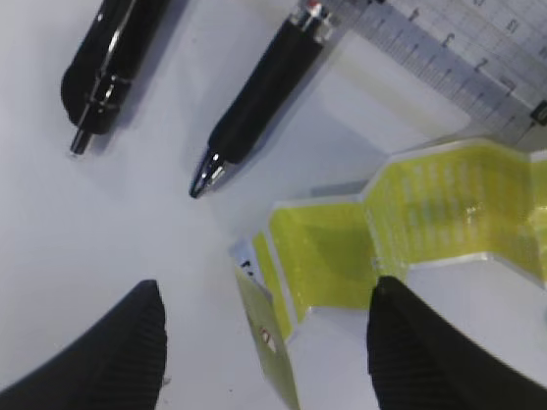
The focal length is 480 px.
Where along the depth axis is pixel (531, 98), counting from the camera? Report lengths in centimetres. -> 11.8
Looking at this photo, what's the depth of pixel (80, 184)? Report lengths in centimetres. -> 14.4
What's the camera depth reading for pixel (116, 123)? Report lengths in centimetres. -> 13.6
